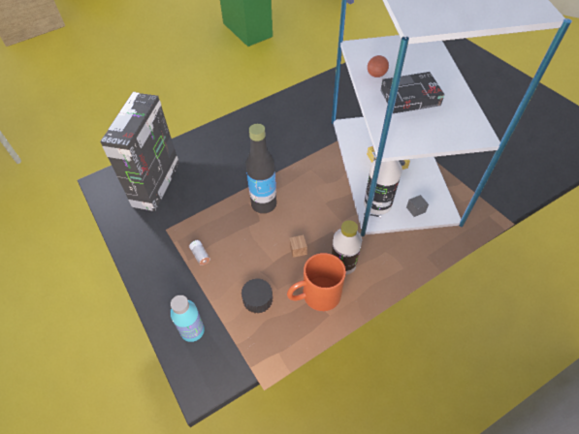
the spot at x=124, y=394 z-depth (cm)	152.1
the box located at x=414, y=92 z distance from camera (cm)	84.5
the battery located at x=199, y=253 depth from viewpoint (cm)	92.2
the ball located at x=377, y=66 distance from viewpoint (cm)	88.6
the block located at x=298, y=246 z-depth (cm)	92.4
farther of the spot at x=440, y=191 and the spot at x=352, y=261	spot at x=440, y=191
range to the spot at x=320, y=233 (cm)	97.9
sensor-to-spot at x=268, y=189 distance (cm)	95.0
